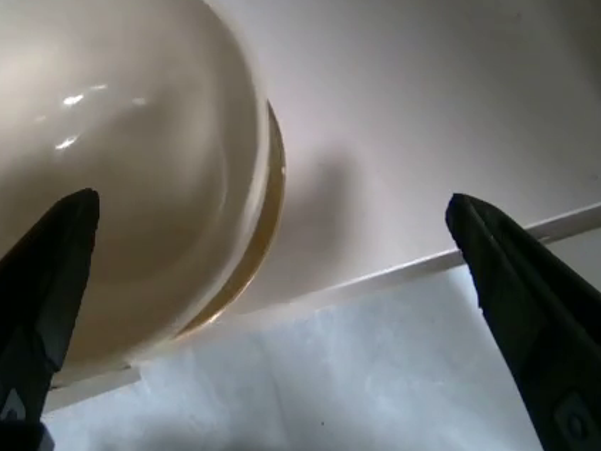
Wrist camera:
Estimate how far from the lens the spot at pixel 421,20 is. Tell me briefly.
Looking through the camera, the spot at pixel 421,20 is about 0.249 m away.

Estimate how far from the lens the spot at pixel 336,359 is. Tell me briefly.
Looking through the camera, the spot at pixel 336,359 is about 0.604 m away.

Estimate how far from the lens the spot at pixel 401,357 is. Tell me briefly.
Looking through the camera, the spot at pixel 401,357 is about 0.593 m away.

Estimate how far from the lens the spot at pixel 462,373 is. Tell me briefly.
Looking through the camera, the spot at pixel 462,373 is about 0.584 m away.

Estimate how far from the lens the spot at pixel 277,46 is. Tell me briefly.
Looking through the camera, the spot at pixel 277,46 is about 0.252 m away.

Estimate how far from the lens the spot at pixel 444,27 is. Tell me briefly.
Looking through the camera, the spot at pixel 444,27 is about 0.247 m away.

